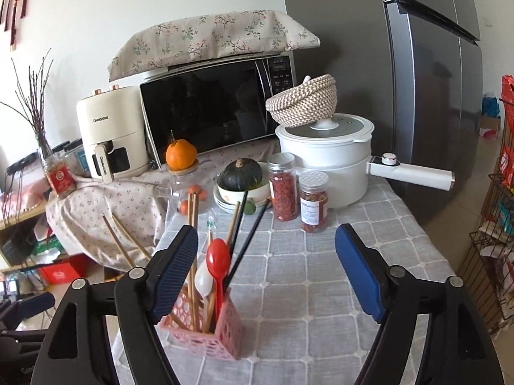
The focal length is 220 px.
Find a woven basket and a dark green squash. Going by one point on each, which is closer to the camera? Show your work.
Woven basket: pixel (311, 101), depth ≈ 44.6 cm
Dark green squash: pixel (243, 174), depth ≈ 53.3 cm
Compare the depths: 44.6 < 53.3
Answer: woven basket
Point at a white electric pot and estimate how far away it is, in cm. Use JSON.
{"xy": [335, 145], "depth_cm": 42.5}
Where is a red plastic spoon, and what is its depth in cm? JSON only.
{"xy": [218, 253], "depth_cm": 22.1}
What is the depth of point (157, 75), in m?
0.512
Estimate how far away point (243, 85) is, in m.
0.611
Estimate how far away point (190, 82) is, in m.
0.548
